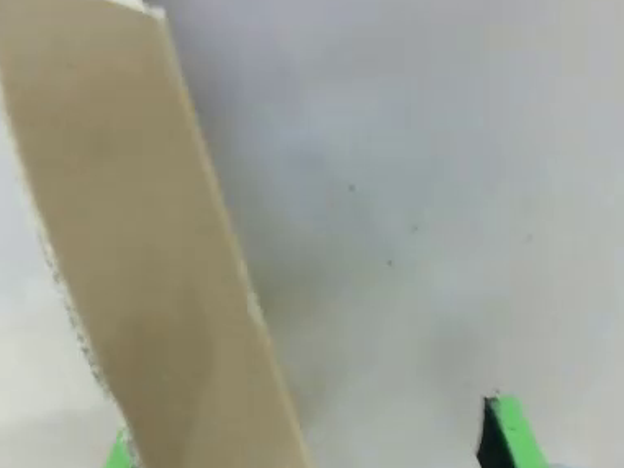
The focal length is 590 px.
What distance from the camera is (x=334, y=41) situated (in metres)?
0.33

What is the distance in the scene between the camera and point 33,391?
0.33m

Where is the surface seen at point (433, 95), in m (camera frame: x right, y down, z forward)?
(0.073, -0.083, 0.344)

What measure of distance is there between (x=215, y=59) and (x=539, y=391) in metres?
0.31

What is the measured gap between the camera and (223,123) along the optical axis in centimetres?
32.7

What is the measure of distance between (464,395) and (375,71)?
21.7 cm

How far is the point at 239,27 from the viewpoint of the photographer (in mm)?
320

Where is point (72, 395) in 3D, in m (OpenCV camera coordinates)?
(-0.147, 0.099, 0.336)

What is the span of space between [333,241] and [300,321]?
0.171 feet

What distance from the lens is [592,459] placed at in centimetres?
41.0

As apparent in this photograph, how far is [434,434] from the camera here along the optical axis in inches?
14.99

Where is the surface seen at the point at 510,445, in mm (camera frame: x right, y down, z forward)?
(42, 44, 115)

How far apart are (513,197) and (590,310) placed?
10.6 centimetres

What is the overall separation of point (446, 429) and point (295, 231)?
0.17 meters

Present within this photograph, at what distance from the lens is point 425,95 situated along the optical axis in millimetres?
343

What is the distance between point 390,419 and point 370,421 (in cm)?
1.3

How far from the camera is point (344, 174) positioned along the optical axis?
0.34 meters

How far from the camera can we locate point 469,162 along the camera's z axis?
1.161 feet
